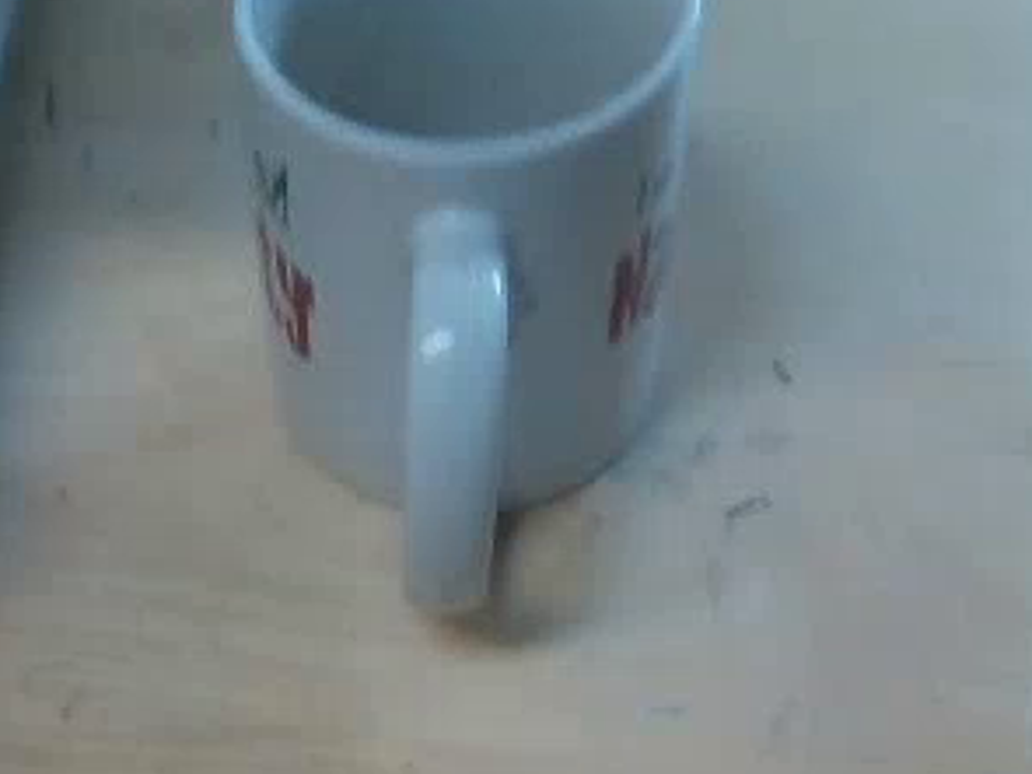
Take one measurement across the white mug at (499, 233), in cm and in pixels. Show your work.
Actual span ≈ 7.8 cm
Opposite edges: (252, 209), (673, 251)
Span in pixels = √((673 - 252)² + (251 - 209)²) = 423 px
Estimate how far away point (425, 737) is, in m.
0.404
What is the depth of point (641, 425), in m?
0.441
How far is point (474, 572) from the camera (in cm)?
38.8
